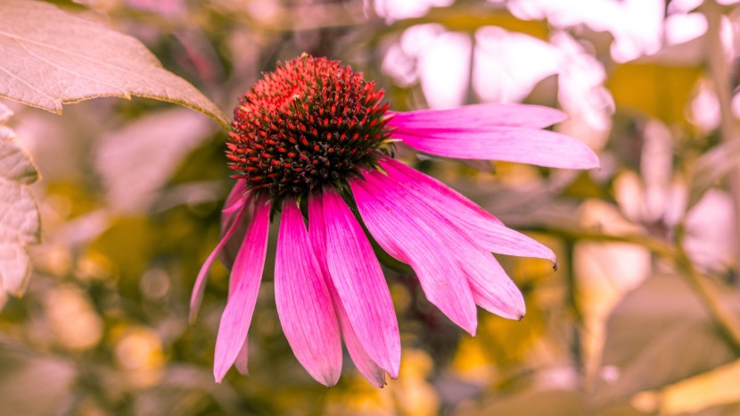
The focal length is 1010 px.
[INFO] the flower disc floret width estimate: 3.3cm
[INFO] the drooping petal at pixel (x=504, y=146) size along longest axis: 3.5cm
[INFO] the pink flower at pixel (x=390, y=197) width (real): 7.0cm
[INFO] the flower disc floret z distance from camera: 20.0cm
